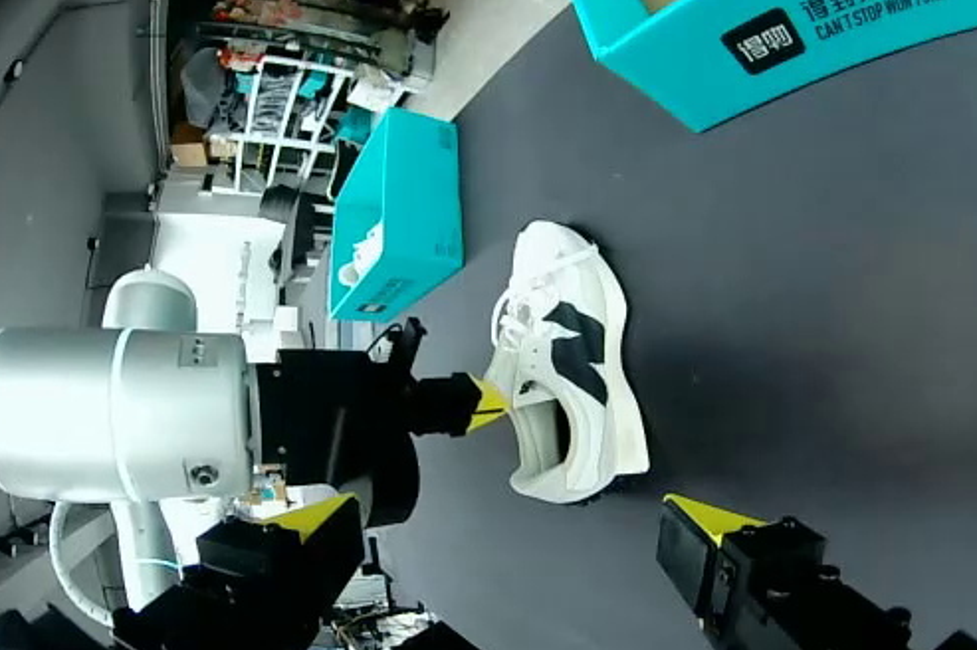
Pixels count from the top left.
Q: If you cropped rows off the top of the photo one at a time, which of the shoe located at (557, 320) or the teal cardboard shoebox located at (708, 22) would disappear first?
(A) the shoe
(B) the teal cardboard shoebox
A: (B) the teal cardboard shoebox
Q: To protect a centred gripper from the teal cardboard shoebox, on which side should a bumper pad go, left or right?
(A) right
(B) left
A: (A) right
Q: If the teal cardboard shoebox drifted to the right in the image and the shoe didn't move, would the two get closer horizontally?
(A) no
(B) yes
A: (A) no
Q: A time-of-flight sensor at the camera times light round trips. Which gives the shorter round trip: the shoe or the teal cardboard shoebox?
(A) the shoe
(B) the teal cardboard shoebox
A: (B) the teal cardboard shoebox
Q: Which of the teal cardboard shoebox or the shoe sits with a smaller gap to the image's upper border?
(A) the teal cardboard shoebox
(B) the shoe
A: (A) the teal cardboard shoebox
